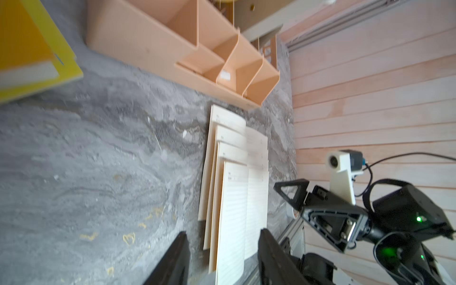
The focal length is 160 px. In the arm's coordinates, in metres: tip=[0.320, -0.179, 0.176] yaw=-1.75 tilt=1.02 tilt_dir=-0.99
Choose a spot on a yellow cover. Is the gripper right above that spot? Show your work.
Yellow cover: at (70, 72)
Going straight down, the gripper lands at: (126, 203)
Error right in the picture ~ -0.066 m
Error up in the picture ~ 0.121 m
Picture right, in the arm's axes = (cos(yaw), sin(yaw)) = (cos(-1.75), sin(-1.75)) = (-0.178, -0.984)
Picture up, in the arm's axes = (-sin(yaw), cos(yaw)) = (0.984, -0.178)
Move = error right * picture right + error up * picture up = -0.066 * (-0.178, -0.984) + 0.121 * (0.984, -0.178) = (0.131, 0.043) m
Goal = tip + move = (0.320, -0.179) + (0.131, 0.043) = (0.451, -0.136) m
Length of the move = sqrt(0.131**2 + 0.043**2) = 0.138 m
Lined up (within 0.02 m)? 0.138 >= 0.02, so no
